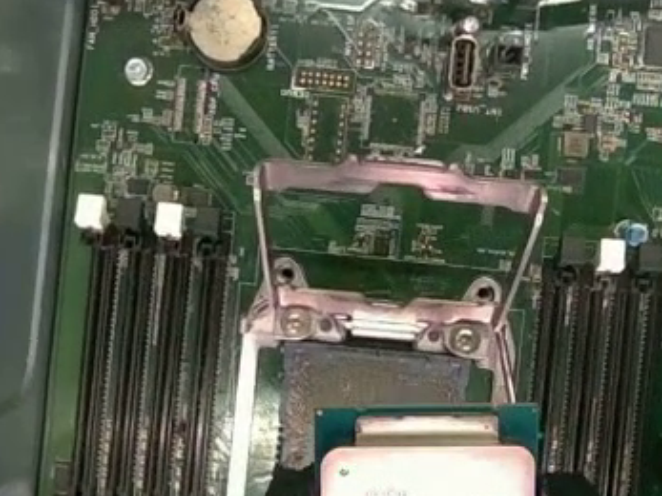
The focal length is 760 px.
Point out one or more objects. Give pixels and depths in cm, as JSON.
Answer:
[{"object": "open socket", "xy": [359, 384], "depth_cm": 21.1}]

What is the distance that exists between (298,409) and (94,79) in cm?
10.9

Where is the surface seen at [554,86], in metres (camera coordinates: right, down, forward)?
(0.064, -0.046, 0.209)

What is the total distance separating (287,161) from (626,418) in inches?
4.68

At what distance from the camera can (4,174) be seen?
7.36 inches

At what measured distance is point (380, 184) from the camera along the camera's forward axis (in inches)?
8.33

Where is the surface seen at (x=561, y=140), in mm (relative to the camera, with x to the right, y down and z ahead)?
(65, -30, 208)

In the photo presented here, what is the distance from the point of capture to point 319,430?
0.487 ft

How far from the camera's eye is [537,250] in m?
0.210

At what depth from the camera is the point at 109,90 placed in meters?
0.216

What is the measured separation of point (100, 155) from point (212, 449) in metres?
0.088

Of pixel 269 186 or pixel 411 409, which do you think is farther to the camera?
pixel 269 186

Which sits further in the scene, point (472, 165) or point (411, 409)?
point (472, 165)

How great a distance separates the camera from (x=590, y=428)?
8.22 inches

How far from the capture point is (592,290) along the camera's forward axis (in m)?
0.204

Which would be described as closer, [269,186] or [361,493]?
[361,493]

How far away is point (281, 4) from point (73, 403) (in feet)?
0.414

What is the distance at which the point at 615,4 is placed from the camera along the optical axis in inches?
8.14
